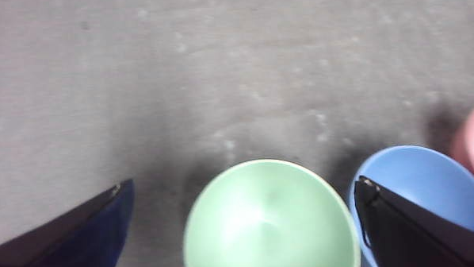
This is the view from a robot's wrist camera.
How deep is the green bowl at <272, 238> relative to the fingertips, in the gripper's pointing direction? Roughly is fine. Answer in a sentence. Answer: The approach-axis offset between the TCP and the green bowl at <272, 238> is 0.19 m.
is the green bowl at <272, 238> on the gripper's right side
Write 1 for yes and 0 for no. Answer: 1
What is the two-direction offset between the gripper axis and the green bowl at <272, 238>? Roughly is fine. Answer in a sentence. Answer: The sideways and vertical offset from the gripper's axis to the green bowl at <272, 238> is 0.03 m right and 0.18 m down.
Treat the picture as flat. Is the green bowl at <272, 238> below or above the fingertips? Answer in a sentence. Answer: In the picture, the green bowl at <272, 238> is below the fingertips.
